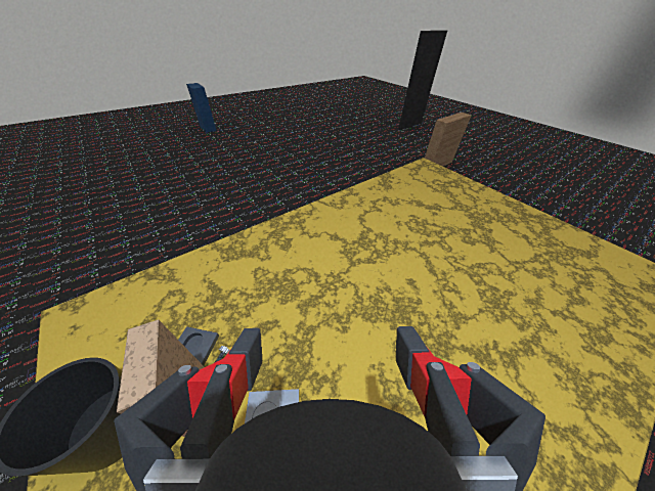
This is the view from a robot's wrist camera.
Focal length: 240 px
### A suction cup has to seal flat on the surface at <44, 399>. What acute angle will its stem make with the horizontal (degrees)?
3

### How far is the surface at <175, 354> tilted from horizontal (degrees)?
90

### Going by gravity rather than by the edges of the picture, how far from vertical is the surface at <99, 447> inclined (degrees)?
3

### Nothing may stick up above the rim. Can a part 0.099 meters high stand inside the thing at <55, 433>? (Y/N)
N

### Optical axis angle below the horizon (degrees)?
45

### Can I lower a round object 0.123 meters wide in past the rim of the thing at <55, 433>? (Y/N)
N

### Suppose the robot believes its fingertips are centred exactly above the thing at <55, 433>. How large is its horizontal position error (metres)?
0.233

